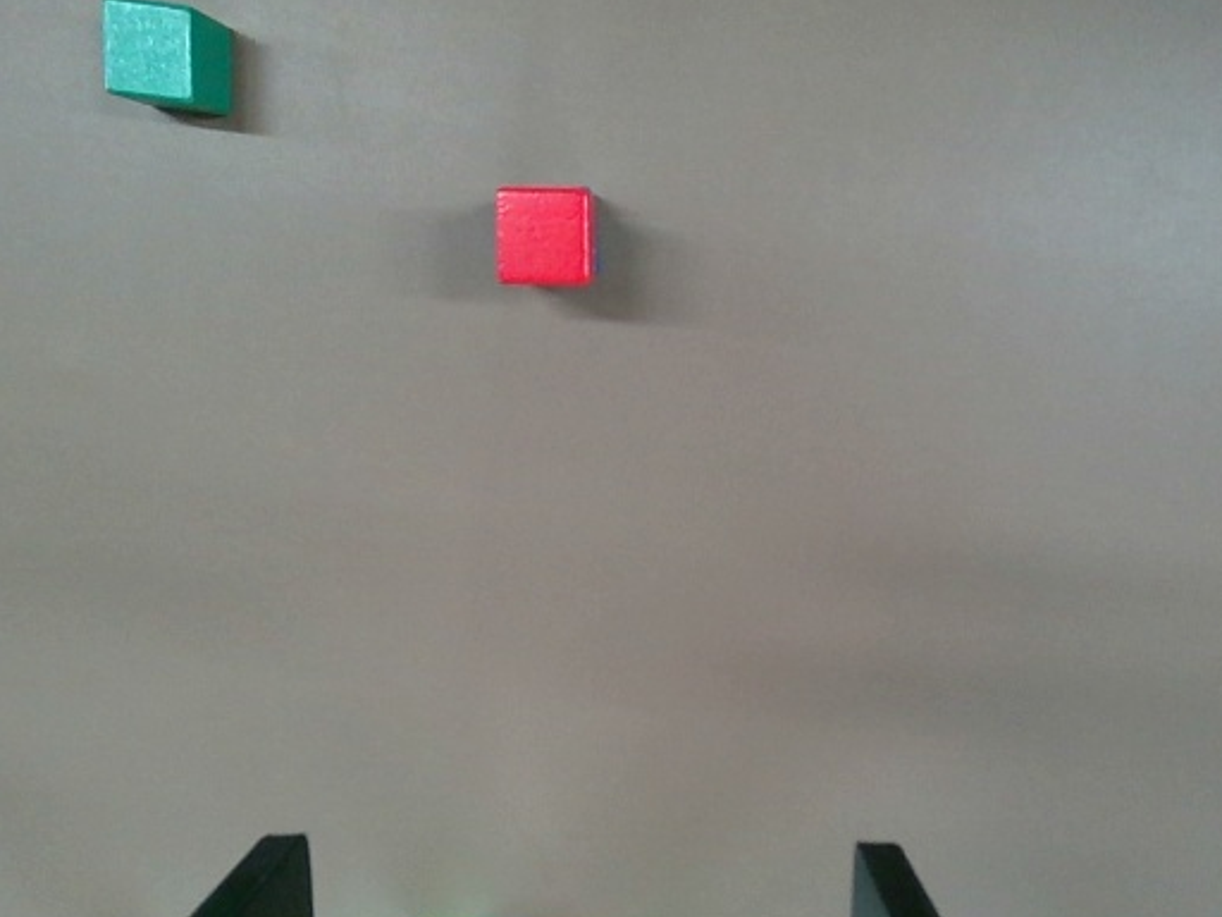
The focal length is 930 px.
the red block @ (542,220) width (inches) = 2.1
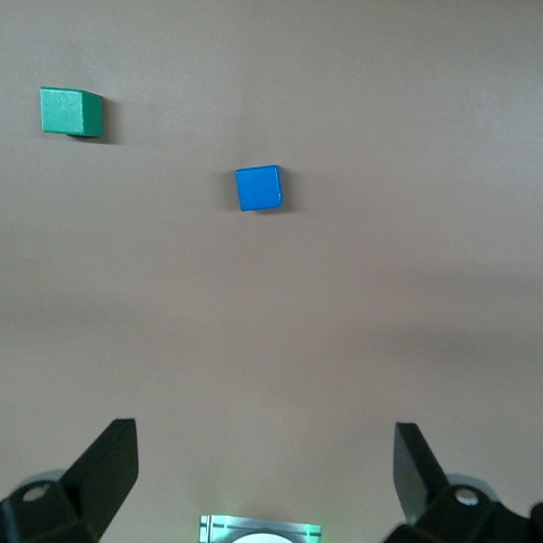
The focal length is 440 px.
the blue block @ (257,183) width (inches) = 2.0
